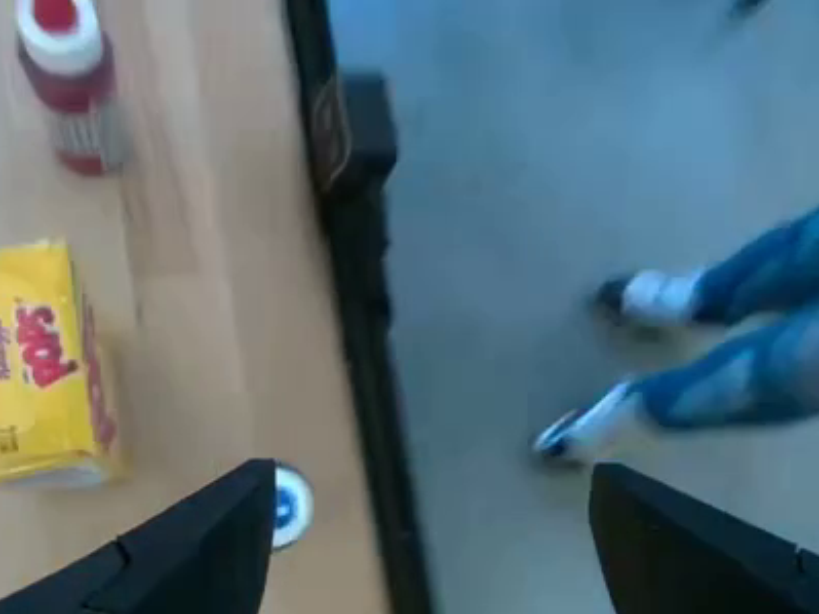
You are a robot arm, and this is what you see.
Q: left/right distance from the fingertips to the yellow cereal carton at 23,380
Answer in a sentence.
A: Lining my fingers up with the yellow cereal carton takes a sideways move of 0.109 m to the left.
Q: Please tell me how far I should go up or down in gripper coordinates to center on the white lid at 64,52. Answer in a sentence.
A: In gripper coordinates, the vertical correction needed to align with the white lid at 64,52 is 0.084 m up.
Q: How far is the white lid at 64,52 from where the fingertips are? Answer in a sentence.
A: The straight-line distance between the gripper tips and the white lid at 64,52 is 0.223 m.
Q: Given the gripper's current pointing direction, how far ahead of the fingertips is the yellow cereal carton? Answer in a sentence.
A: The along-axis distance from the fingertips to the yellow cereal carton works out to 0.079 m.
